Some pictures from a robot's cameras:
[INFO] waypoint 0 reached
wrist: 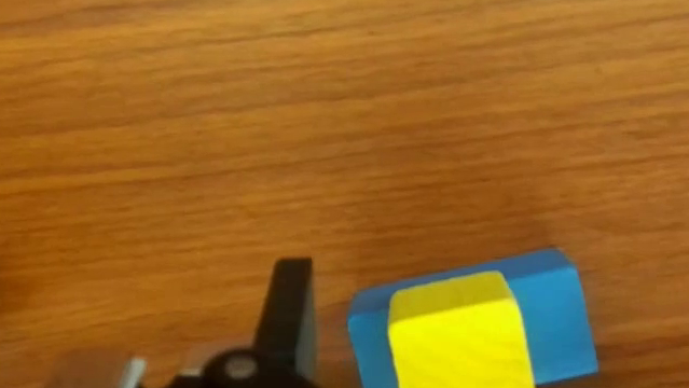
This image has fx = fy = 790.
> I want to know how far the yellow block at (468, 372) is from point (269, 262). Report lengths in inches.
3.2 inches.
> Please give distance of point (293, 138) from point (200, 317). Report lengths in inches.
2.4 inches.
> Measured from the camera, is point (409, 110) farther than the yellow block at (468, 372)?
Yes.
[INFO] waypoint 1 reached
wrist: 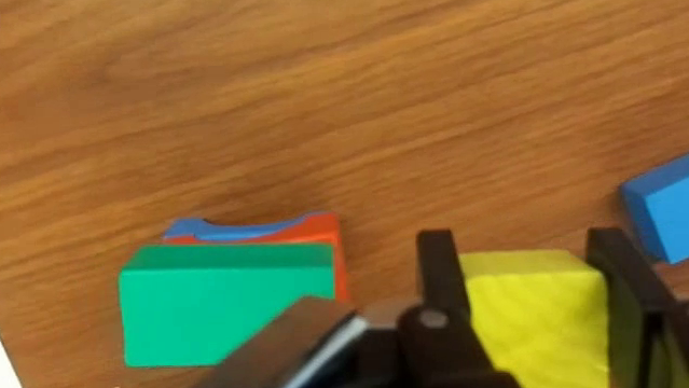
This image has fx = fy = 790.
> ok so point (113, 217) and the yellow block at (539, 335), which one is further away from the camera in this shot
Point (113, 217).
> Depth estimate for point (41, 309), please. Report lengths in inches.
12.6 inches.
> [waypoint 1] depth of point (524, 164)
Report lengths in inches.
12.1 inches.
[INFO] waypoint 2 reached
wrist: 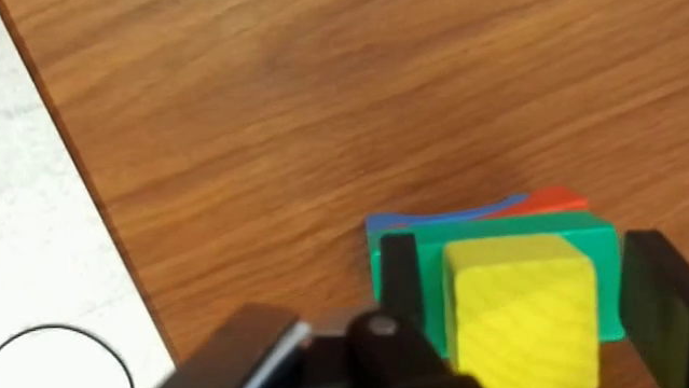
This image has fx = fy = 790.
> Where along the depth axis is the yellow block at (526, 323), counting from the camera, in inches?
6.1 inches.
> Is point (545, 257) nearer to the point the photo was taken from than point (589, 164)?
Yes.
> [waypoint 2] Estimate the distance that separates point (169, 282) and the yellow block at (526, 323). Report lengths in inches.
6.4 inches.
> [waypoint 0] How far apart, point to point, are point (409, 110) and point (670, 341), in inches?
4.0 inches.
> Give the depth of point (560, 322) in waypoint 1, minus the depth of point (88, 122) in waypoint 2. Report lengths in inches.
-4.8 inches.
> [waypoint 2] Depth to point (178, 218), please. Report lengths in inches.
11.1 inches.
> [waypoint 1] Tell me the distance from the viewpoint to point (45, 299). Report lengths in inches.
12.6 inches.
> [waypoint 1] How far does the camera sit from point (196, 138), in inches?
12.1 inches.
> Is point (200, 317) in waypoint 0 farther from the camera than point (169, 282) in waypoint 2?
No.
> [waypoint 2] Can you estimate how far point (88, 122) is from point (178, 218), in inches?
1.7 inches.
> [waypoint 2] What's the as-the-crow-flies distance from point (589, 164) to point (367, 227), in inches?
3.2 inches.
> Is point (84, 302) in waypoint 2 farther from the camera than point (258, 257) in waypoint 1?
Yes.
